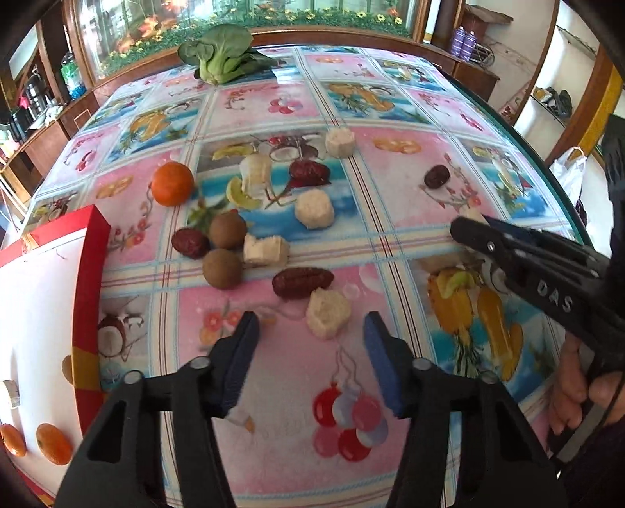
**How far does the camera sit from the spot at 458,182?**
187 mm

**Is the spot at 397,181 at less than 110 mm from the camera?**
No

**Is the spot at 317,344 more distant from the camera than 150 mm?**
No

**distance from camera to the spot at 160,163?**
186 mm

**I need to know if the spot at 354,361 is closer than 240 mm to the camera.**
Yes

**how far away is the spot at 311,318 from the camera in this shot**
115 mm

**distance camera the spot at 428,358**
115 mm

